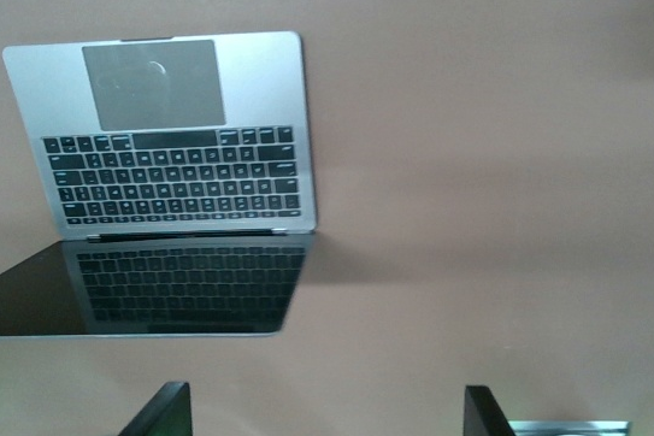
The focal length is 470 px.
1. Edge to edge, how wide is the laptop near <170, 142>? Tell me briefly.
Roughly 30.6 centimeters.
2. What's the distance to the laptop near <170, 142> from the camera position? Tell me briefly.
I'd say 49.7 centimeters.
